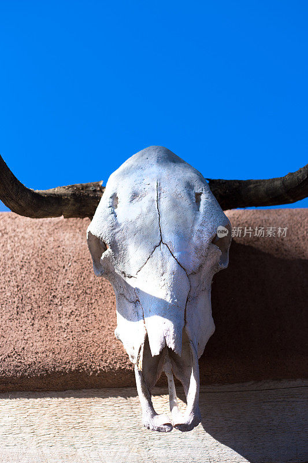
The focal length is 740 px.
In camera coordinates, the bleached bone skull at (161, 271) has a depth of 1.20 m.
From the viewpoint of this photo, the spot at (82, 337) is 1.54 m away.
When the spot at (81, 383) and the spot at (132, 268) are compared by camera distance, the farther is the spot at (81, 383).
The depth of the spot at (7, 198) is 1.34 m.
